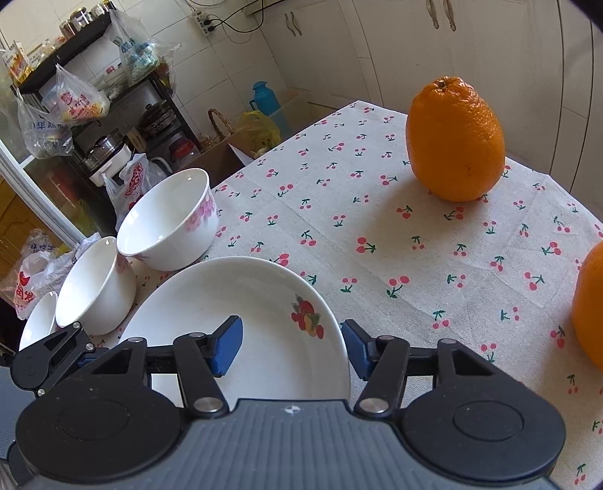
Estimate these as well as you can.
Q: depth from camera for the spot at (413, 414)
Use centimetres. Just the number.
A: 5.0
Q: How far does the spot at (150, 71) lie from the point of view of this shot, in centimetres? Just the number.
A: 86.5
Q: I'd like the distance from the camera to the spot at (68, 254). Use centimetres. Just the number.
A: 75.6
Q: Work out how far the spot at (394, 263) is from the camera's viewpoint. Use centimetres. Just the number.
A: 18.1
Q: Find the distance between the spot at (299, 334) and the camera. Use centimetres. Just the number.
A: 14.3
